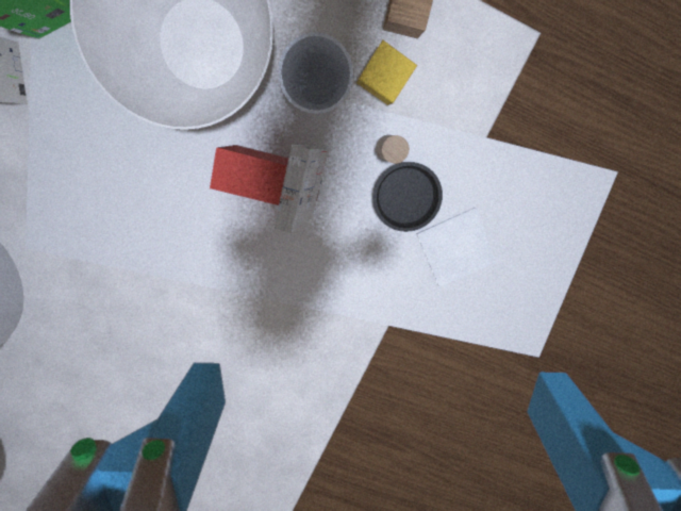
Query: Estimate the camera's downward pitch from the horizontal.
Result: About 73 deg
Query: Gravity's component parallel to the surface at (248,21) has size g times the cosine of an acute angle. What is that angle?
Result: About 30 deg
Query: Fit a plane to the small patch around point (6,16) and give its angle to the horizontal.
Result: About 90 deg
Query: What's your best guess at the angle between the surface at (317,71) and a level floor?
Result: About 0 deg
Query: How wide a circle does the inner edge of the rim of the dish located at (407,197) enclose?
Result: About 74 mm
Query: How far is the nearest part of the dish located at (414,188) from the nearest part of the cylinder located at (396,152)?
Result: About 6 mm
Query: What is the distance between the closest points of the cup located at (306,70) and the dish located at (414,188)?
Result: About 94 mm
